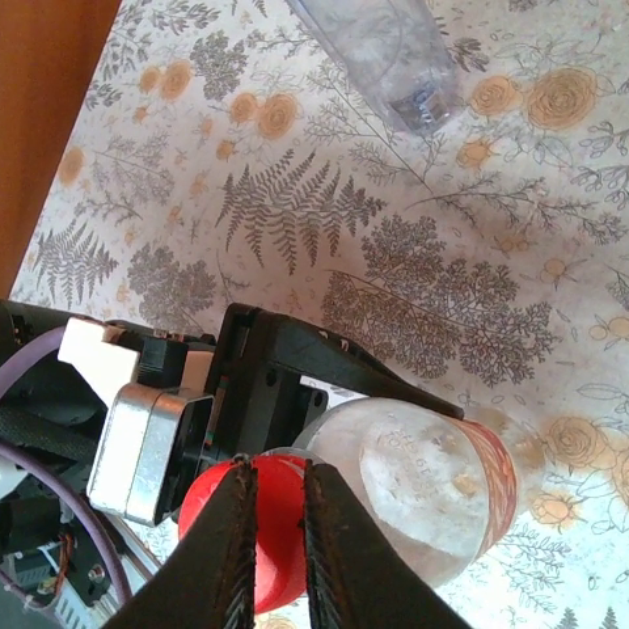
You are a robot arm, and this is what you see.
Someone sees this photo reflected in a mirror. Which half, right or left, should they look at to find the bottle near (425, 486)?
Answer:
left
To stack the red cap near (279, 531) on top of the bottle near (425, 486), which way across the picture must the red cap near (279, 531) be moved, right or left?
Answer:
right
